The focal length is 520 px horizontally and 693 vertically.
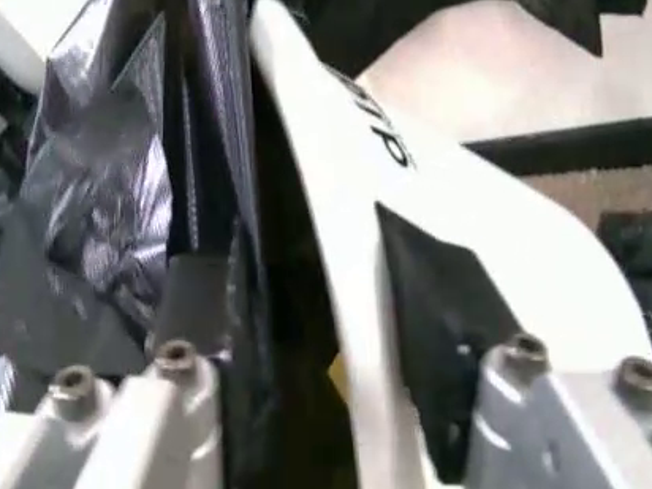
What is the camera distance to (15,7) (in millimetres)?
668

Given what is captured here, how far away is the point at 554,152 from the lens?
25.08 inches

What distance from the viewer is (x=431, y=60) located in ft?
1.920

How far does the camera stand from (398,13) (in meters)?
0.512

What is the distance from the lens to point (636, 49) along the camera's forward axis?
0.518 metres

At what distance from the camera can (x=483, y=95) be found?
60.6 cm

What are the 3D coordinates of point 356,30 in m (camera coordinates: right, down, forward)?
(0.028, -0.154, 0.503)

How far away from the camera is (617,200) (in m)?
0.606

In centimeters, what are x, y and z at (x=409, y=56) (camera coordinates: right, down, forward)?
(8.9, -15.7, 58.9)

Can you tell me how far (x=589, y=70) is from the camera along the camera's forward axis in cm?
54.9

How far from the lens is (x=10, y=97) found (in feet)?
3.601

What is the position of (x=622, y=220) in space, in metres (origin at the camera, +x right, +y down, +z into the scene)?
(0.311, -0.019, 0.593)
